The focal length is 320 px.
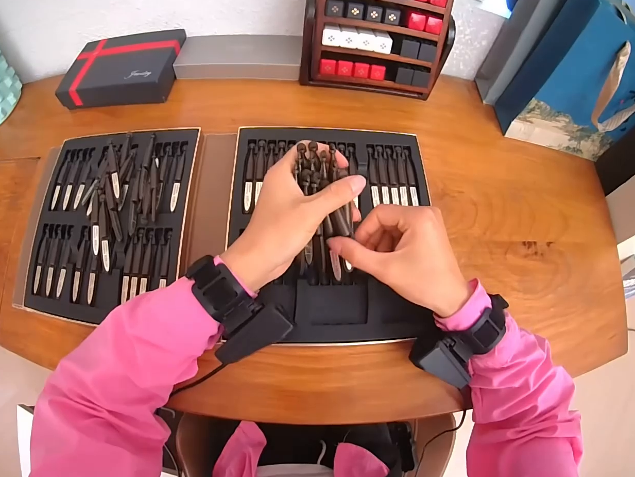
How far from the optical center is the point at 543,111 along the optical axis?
351 mm

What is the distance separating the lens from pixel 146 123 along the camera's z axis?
14.58 inches

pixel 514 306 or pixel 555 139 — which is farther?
pixel 555 139

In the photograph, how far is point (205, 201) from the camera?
1.121ft

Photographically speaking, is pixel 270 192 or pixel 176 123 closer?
pixel 270 192

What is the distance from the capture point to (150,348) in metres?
0.214

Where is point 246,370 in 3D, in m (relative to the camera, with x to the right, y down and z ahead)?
(-0.067, 0.129, 0.286)

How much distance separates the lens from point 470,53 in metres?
0.406

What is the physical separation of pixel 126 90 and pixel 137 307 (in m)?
0.304

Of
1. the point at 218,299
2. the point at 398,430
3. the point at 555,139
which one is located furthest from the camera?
the point at 398,430

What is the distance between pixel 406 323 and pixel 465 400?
12.7cm

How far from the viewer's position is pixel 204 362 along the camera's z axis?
265 millimetres

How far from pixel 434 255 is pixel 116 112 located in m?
0.455

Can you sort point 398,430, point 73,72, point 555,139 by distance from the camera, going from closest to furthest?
1. point 73,72
2. point 555,139
3. point 398,430

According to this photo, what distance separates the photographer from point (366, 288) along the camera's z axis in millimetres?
316

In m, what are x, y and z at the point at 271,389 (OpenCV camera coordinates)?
(-0.043, 0.148, 0.283)

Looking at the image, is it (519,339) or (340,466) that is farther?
(340,466)

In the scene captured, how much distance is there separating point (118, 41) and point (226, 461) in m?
0.676

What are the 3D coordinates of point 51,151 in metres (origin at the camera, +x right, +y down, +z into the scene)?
(-0.394, -0.120, 0.336)

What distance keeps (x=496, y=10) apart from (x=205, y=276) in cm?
53.8

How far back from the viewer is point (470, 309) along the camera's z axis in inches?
9.74

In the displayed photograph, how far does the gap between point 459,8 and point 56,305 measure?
642 millimetres

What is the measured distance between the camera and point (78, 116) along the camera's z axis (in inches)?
14.38
